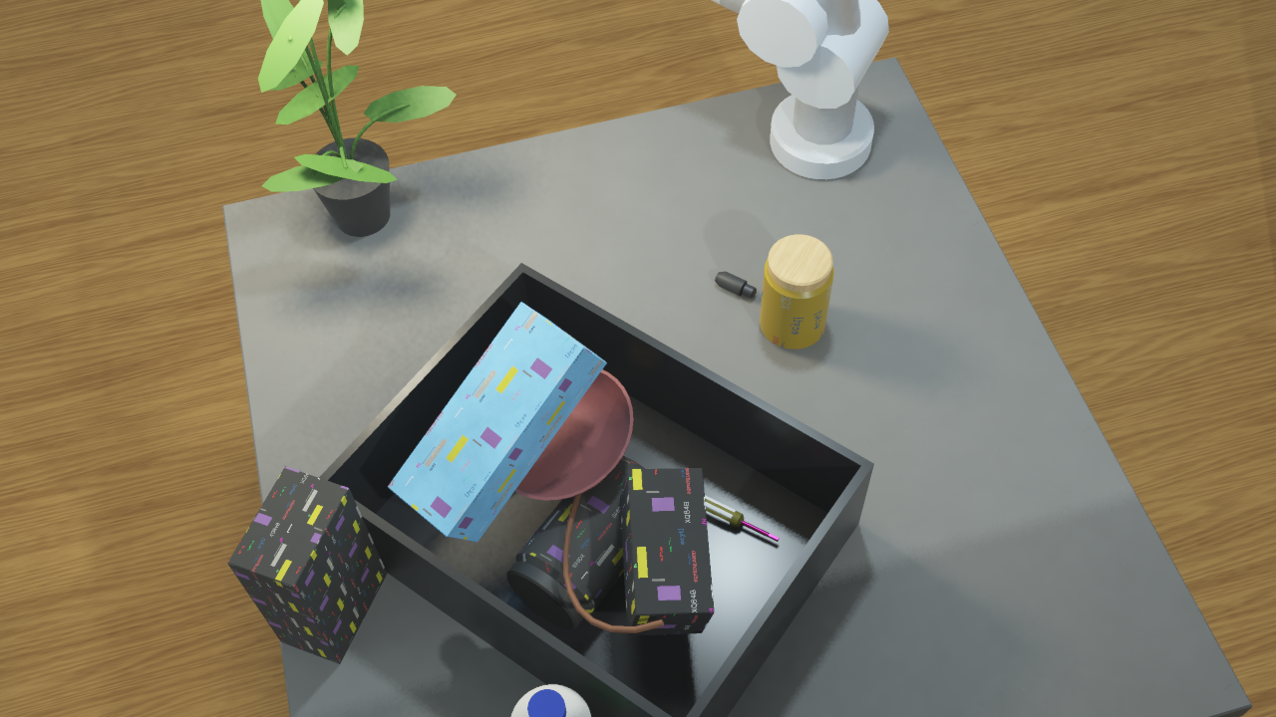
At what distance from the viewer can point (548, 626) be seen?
47.98 inches

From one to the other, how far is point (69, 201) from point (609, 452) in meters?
1.566

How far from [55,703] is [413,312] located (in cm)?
89.3

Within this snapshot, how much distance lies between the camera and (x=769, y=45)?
137.6 cm

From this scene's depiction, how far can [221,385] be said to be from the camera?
7.005 feet

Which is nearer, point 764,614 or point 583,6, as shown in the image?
point 764,614

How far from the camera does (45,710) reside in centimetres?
184.4

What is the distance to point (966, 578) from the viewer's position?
1238 millimetres

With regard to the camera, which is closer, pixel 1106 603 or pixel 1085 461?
pixel 1106 603

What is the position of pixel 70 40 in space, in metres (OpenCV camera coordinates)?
(-1.117, -0.627, 2.592)

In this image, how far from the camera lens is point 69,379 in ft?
7.051

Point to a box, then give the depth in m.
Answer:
[666, 551], 1.101 m

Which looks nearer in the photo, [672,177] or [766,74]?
[672,177]

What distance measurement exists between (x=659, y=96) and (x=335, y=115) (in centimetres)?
118.0

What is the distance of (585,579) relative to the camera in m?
1.164

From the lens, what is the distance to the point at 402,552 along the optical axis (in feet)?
3.811

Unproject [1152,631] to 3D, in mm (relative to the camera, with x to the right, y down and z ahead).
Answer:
(471, 250, 1204)

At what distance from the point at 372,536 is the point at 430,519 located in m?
0.082
